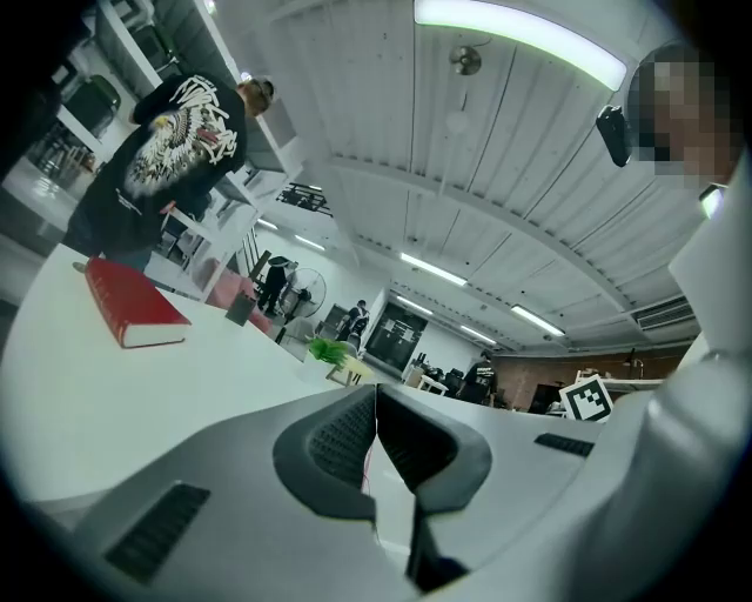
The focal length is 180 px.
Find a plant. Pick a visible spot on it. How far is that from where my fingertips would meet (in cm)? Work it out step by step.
Where the fingertips would meet: at (387, 377), depth ≈ 11.0 cm
Plant: at (333, 352), depth ≈ 56.0 cm
Forward = object depth - fingertip depth = 56.0 - 11.0 = 45.0 cm
Right of the fingertips ≈ -14.6 cm
Down from the fingertips ≈ 13.1 cm
Total distance = sqrt(forward^2 + right^2 + down^2) = sqrt(45.0^2 + (-14.6)^2 + 13.1^2) = 49.1 cm
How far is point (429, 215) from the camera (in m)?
2.468
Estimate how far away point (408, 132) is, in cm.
144.4
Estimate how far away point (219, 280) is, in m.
1.437
